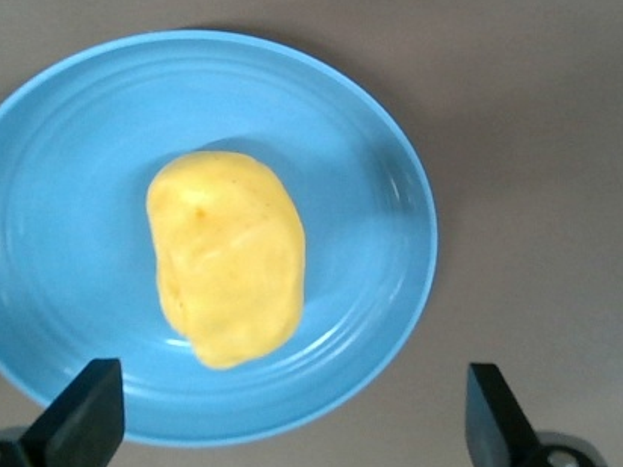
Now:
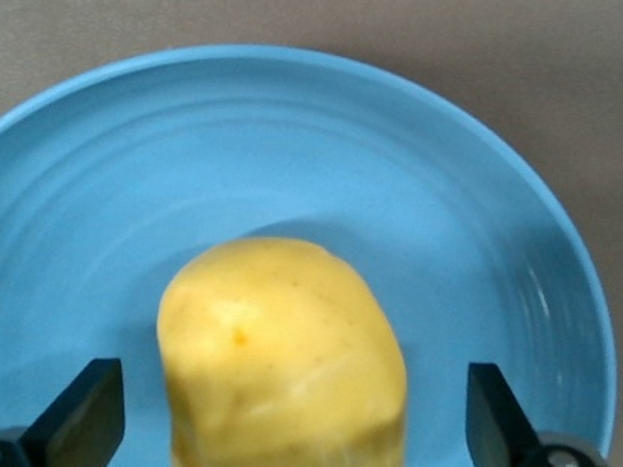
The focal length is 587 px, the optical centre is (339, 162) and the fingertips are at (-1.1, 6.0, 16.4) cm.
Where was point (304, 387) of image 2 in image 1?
[239, 242]
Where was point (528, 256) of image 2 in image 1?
[385, 159]
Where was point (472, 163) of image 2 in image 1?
[349, 102]
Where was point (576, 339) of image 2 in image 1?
[414, 210]
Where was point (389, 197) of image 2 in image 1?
[298, 122]
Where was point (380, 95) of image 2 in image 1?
[291, 60]
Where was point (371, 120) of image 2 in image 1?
[286, 73]
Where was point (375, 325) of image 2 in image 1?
[283, 205]
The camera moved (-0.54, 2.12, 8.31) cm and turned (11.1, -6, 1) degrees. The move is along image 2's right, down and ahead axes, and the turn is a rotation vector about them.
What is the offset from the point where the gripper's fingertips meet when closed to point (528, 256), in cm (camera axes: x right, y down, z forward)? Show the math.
Match in image 1: (385, 159)
Lens distortion: small
Corrected for the turn = (385, 159) rotated by (-11.1, 6, -1) degrees = (450, 274)
Parallax in x = 450 - 528 = -78 px
Pixels from centre = 450 - 339 = 111 px
Depth = (focal length * move right - pixels from centre * move ahead) / parallax = (587 * (-0.54) - 111 * 8.31) / (-78) = (-316.98 - 922.41) / (-78) = -1239.39 / (-78) = 15.9 cm
Right of the camera = (x - centre x) * depth / focal length = (528 - 339) * 15.9 / 587 = 5.1 cm
Down from the camera = (y - centre y) * depth / focal length = (256 - 162) * 15.9 / 587 = 2.5 cm
Offset = (right, down, depth) - fingertips = (5.1, 2.5, 15.9) - (-1.1, 6.0, 16.4) = (6.2, -3.5, -0.5) cm
Between the fingers? no
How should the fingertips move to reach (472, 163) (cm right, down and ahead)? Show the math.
Match in image 1: (349, 102)
Lens distortion: small
Corrected for the turn = (349, 102) rotated by (-11.1, 6, -1) degrees = (411, 215)
Parallax in x = 411 - 472 = -61 px
Pixels from centre = 411 - 339 = 72 px
Depth = (focal length * move right - pixels from centre * move ahead) / parallax = (587 * (-0.54) - 72 * 8.31) / (-61) = (-316.98 - 598.32) / (-61) = -915.3 / (-61) = 15.0 cm
Right of the camera = (x - centre x) * depth / focal length = (472 - 339) * 15.0 / 587 = 3.4 cm
Down from the camera = (y - centre y) * depth / focal length = (163 - 162) * 15.0 / 587 = 0.0 cm
Offset = (right, down, depth) - fingertips = (3.4, 0.0, 15.0) - (-1.1, 6.0, 16.4) = (4.5, -6.0, -1.4) cm
Between the fingers? no
